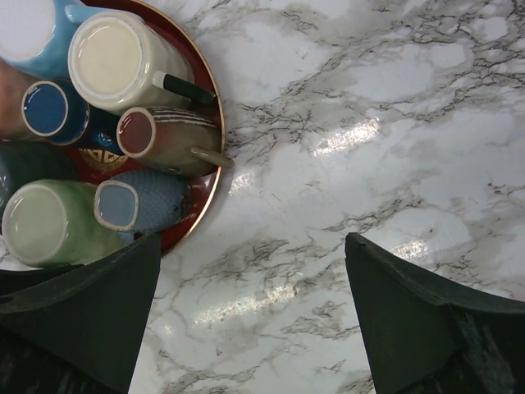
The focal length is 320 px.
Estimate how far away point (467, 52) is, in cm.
30.2
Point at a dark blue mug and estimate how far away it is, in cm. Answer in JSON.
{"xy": [55, 112], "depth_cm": 28.8}
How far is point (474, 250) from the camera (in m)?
0.314
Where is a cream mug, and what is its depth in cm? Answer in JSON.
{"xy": [125, 67], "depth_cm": 26.9}
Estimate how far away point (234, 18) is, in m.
0.338
